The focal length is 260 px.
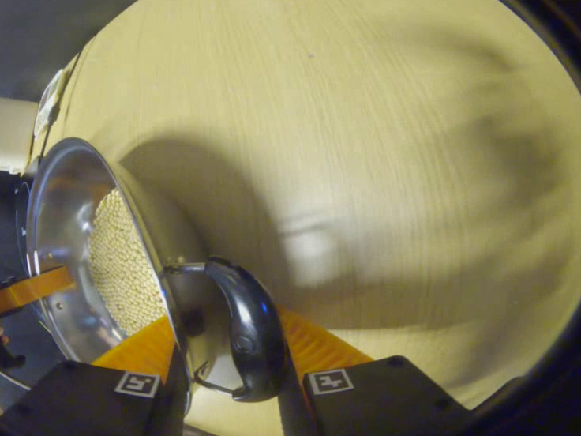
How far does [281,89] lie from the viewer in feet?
0.522

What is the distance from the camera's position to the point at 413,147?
13.6 cm

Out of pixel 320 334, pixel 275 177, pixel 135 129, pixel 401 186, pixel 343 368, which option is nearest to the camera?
pixel 343 368

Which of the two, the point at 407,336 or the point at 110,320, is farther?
the point at 110,320

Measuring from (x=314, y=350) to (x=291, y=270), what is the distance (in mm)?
73

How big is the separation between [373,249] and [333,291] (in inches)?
1.55

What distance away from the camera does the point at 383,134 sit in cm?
14.1

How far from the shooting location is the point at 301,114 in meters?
0.156

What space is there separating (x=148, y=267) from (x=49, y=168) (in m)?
0.157

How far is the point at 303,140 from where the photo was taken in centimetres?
15.8

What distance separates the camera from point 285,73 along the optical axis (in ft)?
0.513

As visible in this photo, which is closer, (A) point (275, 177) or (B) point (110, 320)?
(A) point (275, 177)

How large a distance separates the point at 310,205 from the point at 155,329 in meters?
0.121

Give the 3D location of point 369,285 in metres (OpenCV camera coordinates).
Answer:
(0.051, 0.047, 0.150)

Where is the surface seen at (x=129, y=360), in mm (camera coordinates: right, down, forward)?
(-60, 69, 73)

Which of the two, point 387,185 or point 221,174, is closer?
point 387,185

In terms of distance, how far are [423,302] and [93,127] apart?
41.0 cm

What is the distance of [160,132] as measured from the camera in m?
0.198

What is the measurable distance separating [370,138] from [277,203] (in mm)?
76

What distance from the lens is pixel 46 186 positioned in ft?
0.576

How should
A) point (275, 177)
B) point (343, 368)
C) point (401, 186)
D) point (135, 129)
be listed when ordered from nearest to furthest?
point (343, 368) < point (401, 186) < point (275, 177) < point (135, 129)

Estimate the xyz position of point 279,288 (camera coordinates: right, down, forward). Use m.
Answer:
(-0.006, 0.055, 0.169)

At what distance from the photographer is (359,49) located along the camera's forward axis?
5.38 inches
